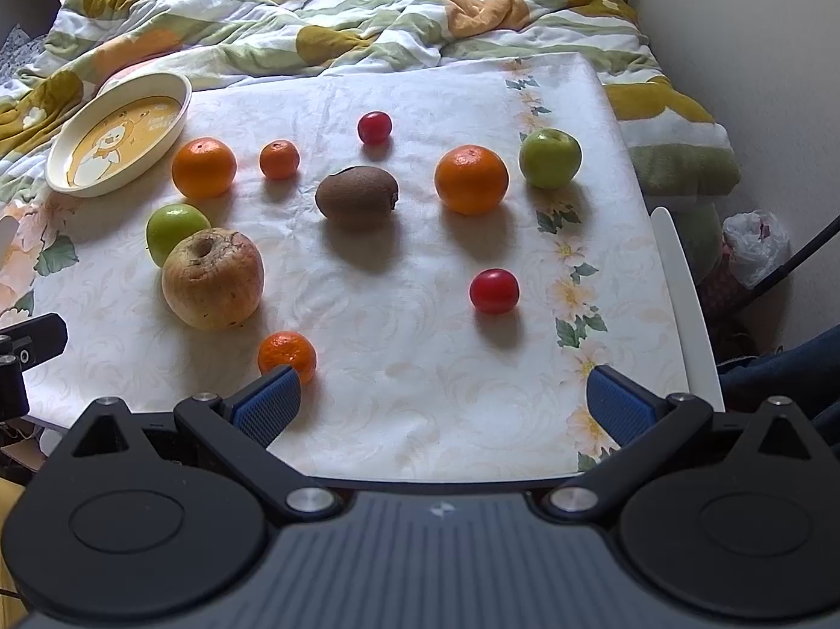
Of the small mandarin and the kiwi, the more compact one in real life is the small mandarin.
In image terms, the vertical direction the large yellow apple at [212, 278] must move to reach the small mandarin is up.
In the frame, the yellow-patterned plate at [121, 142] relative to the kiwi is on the left.
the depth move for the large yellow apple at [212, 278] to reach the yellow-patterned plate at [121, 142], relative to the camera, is farther
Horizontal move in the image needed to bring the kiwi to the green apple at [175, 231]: left.
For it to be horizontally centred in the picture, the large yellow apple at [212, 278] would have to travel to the right.
